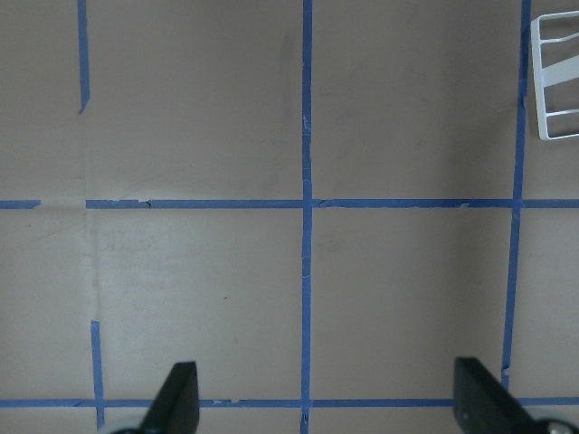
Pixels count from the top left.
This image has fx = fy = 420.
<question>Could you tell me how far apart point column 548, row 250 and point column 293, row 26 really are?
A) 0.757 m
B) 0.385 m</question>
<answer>B</answer>
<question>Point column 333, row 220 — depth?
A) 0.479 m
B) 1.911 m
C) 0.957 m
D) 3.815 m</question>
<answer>A</answer>
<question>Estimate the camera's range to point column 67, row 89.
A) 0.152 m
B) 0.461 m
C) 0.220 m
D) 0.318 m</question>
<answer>B</answer>
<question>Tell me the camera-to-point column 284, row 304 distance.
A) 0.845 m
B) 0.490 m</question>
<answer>B</answer>
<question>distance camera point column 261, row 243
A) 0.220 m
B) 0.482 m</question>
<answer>B</answer>
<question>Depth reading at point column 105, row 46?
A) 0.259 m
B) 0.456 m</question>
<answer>B</answer>
